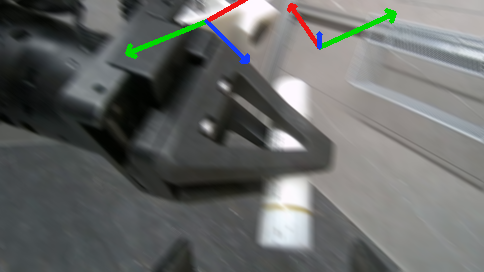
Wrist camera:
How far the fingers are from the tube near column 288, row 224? 1.5 centimeters.
